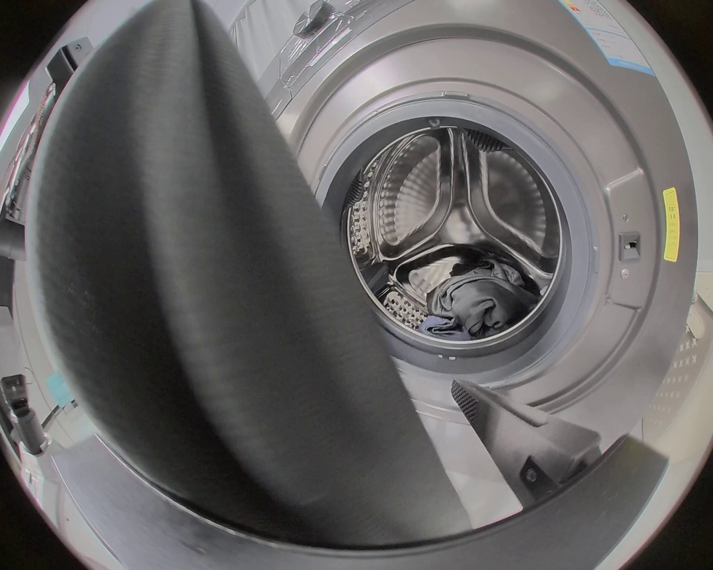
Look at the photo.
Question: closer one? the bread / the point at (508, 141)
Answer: Bread not found

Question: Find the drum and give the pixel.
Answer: (452, 186)

